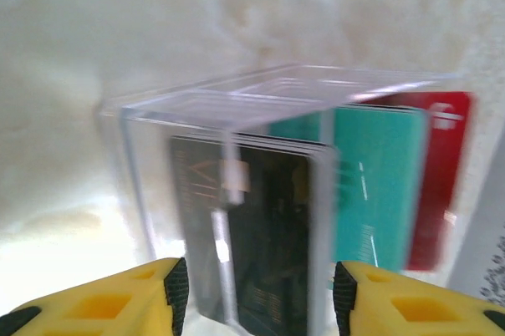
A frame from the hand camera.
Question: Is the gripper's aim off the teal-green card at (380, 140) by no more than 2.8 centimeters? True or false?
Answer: False

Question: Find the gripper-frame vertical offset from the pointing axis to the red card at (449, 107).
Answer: Shift 34 millimeters up.

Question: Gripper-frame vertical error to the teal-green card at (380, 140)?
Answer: It's 27 millimeters up in the gripper's frame.

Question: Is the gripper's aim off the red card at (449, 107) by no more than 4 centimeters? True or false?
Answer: False

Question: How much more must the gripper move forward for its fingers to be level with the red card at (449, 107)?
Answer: That'd be 51 millimeters.

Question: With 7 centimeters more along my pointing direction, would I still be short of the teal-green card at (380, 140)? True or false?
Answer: False

